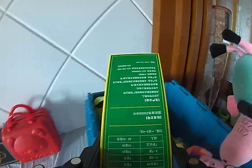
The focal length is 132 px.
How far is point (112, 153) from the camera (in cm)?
9.5
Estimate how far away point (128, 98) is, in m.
0.12
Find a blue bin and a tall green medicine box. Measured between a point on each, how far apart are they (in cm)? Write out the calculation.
Blue bin: at (189, 111), depth ≈ 49.8 cm
Tall green medicine box: at (136, 132), depth ≈ 10.1 cm
Difference in the image plane ≈ 22.4 cm
Depth difference = 49.8 - 10.1 = 39.7 cm
Total distance = √(difference in the image plane² + depth difference²) = √(22.4² + 39.7²) = 45.6 cm
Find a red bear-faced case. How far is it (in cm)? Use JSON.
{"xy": [30, 135], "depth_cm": 42.8}
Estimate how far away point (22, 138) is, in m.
0.41
